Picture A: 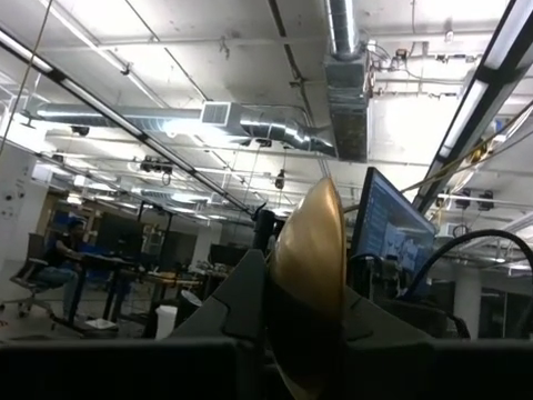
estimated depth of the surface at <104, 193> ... 5.6 metres
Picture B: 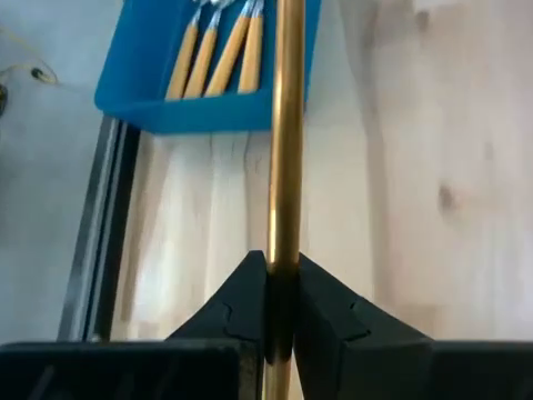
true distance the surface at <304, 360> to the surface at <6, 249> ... 2.2 metres
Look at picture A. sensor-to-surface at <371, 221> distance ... 0.9 metres
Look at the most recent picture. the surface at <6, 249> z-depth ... 1.8 metres
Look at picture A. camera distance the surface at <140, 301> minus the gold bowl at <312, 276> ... 5.0 metres
